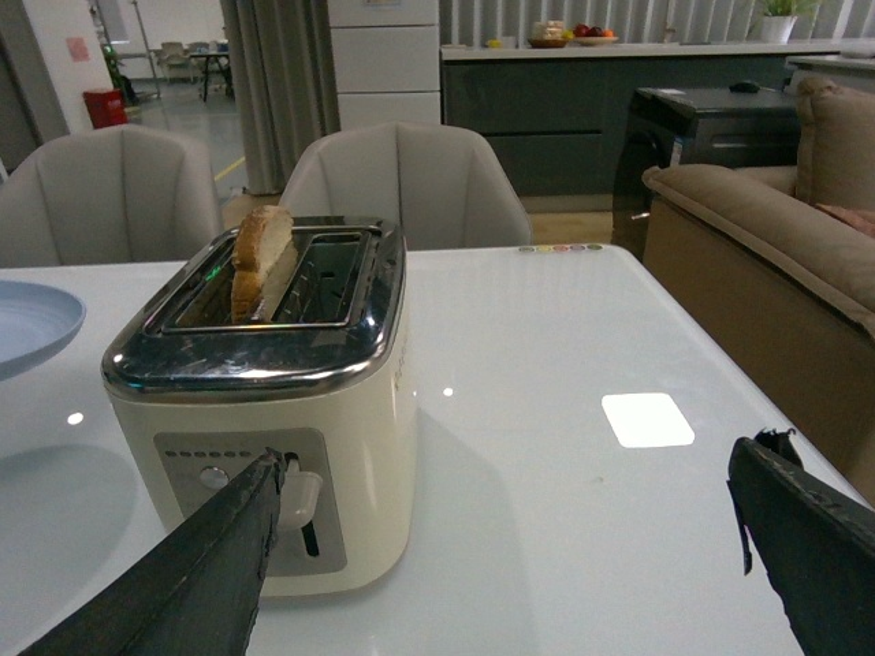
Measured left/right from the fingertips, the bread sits 11.9 cm to the left.
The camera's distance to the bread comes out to 34.5 cm.
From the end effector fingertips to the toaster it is 17.2 cm.
